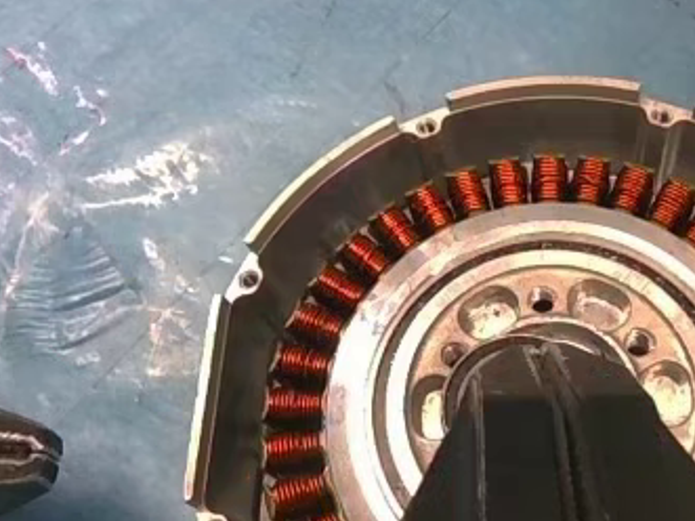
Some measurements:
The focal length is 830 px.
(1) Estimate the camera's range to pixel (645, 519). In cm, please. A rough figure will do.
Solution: 6
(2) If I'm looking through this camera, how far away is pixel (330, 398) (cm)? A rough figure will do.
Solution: 12
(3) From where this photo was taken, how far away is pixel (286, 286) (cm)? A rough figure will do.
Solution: 12
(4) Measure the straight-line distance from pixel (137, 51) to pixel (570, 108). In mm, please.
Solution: 104
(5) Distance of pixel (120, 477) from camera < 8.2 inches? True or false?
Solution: true
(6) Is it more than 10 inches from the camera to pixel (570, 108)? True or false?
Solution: false
